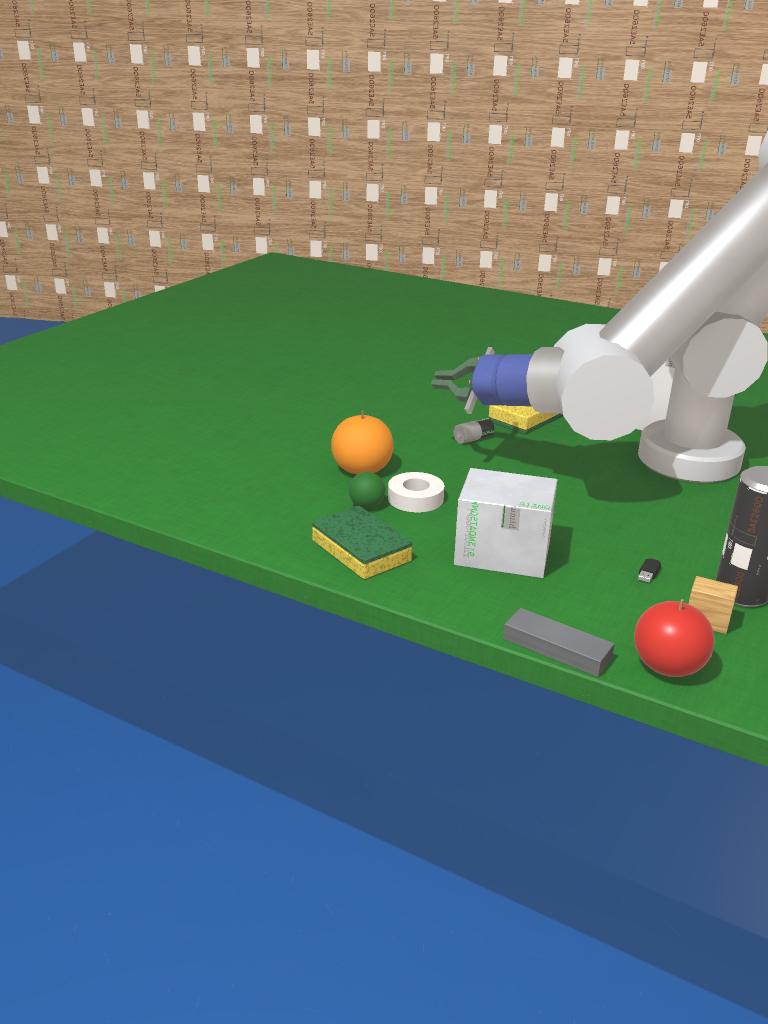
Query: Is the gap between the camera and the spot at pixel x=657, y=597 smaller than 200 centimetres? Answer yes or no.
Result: yes
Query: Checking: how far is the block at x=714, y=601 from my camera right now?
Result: 85.8 centimetres
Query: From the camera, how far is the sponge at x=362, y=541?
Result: 95.6 centimetres
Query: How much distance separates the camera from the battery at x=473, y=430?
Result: 122.2 centimetres
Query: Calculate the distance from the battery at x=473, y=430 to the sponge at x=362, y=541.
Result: 33.2 centimetres
